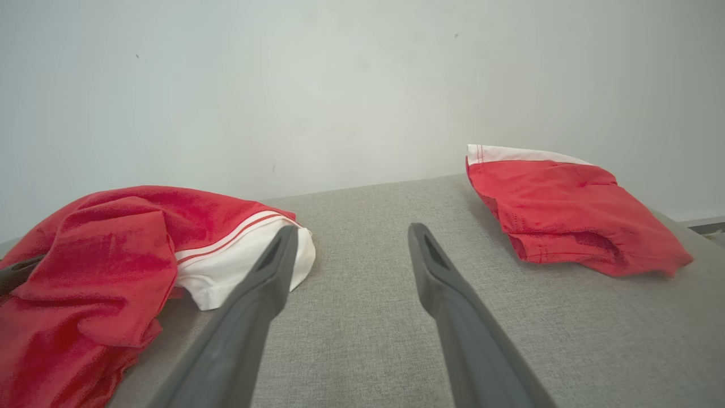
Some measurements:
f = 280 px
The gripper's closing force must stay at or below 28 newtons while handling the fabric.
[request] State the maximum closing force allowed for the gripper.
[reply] 28 newtons
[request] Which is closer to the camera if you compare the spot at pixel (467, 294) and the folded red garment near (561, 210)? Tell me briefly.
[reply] It's the spot at pixel (467, 294).
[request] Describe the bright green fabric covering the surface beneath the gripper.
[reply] The fabric covering the surface is grey, not bright green.
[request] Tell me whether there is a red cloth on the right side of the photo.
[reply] Yes, a red cloth lies on the right side.
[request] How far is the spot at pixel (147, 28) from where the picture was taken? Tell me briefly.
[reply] 44.6 centimeters.
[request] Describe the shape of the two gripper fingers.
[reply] Long and narrow, with blunt tips
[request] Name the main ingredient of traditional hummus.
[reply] Chickpeas
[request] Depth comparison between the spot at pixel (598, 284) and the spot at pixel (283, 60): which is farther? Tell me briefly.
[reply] The spot at pixel (283, 60) is the farther one.
